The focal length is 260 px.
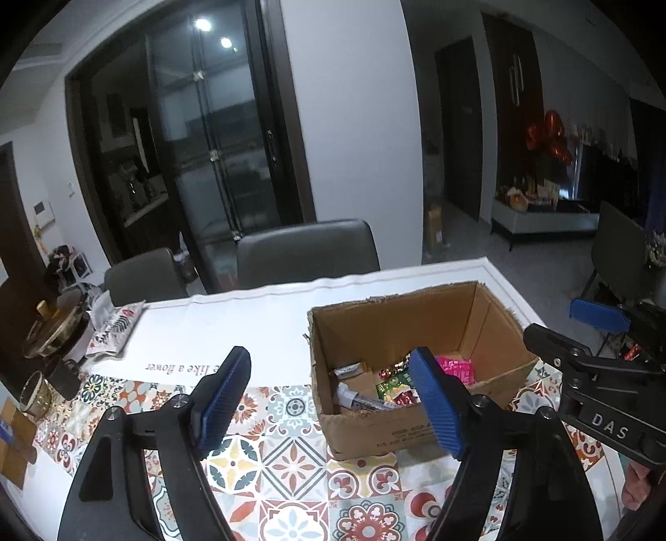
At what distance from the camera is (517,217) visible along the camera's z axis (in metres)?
1.697

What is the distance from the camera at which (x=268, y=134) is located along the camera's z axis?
44.74 inches

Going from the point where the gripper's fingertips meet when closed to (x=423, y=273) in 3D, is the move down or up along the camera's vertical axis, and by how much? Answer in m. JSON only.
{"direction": "up", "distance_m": 0.058}

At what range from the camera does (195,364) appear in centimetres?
44.8

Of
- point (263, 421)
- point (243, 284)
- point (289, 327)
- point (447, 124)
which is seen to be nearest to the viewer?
point (263, 421)

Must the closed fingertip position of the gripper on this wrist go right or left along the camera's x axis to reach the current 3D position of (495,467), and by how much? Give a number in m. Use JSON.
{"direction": "right", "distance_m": 0.049}

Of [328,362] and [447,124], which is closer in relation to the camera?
[328,362]

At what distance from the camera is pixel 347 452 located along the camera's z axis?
24.9 cm

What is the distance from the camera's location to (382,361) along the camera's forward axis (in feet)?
1.223

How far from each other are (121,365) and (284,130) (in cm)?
119.0

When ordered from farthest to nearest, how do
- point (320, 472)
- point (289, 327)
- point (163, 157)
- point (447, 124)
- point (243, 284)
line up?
point (447, 124) → point (163, 157) → point (243, 284) → point (289, 327) → point (320, 472)

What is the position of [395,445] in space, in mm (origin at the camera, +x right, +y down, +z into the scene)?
(79, 194, 255)

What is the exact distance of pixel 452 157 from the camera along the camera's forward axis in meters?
2.700

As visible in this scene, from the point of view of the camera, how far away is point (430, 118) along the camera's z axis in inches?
109.14

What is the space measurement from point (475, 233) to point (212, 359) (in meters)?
2.552

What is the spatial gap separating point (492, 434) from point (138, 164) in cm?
349.2

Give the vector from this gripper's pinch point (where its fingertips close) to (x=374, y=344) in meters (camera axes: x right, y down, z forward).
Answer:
(0.063, 0.051, 0.219)

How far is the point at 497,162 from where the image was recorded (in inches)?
71.41

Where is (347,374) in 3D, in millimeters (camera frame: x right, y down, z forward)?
(27, 138, 369)

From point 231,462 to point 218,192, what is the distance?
1397mm

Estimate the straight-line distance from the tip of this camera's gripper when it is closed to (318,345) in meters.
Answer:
0.181

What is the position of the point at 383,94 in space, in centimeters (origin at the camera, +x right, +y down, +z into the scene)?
(25.6, -90.6, 96.5)

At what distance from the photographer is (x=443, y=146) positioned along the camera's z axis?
9.235 ft

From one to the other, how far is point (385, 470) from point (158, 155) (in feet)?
5.632

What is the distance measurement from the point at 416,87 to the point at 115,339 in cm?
154.7

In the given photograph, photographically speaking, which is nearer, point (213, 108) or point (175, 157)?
point (213, 108)

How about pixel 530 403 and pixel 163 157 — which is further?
pixel 163 157
